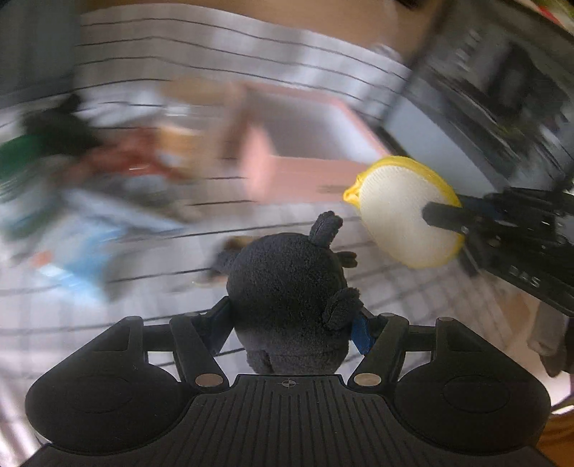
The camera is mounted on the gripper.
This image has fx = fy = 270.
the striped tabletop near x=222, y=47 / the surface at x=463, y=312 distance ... 20 inches
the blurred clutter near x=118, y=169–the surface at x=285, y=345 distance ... 10 inches
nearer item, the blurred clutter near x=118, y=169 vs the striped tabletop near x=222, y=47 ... The blurred clutter
